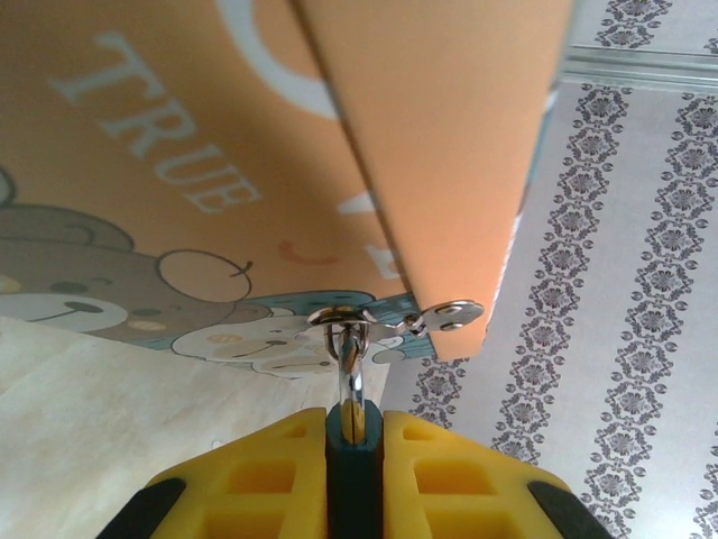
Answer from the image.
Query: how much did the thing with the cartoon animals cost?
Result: i can't tell its price from a photo.
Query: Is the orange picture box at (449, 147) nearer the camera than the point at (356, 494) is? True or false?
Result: True
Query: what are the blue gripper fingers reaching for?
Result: they're yellow, reaching for a metal latch
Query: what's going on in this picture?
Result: a yellow and black gripper is up against a metal latch on an orange box with cartoon animals, with patterned wallpaper in the background.
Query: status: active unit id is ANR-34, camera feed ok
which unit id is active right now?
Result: the active unit id is ANR-34.
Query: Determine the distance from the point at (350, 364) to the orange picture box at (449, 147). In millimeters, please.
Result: 48
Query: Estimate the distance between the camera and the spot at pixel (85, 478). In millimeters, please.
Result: 158
